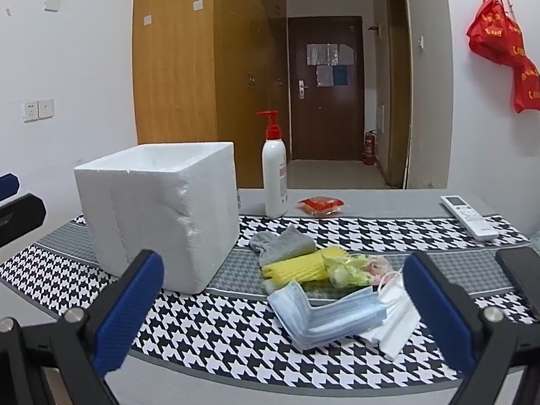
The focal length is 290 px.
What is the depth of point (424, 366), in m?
0.199
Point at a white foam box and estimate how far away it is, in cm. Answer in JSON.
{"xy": [162, 214], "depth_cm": 29.7}
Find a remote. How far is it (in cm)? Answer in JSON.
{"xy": [469, 216], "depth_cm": 44.9}
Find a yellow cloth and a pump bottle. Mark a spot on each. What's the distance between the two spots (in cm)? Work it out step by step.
Yellow cloth: at (297, 266), depth: about 34.5 cm
Pump bottle: at (274, 179), depth: about 52.7 cm
Offset in the image plane: about 10.7 cm
Depth offset = 52.7 - 34.5 = 18.2 cm
Distance = sqrt(offset in the image plane^2 + depth offset^2) = sqrt(10.7^2 + 18.2^2) = 21.1 cm
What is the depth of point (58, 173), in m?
1.083
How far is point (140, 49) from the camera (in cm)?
155.5
